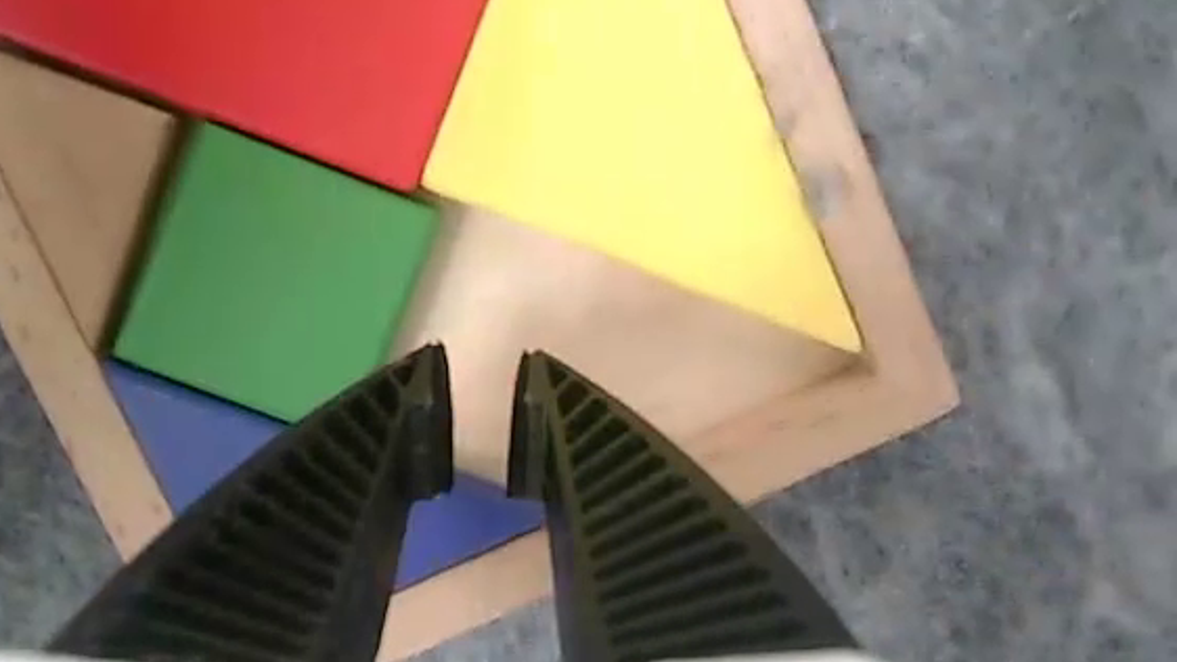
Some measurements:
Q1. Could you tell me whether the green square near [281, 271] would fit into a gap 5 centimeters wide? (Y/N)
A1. Y

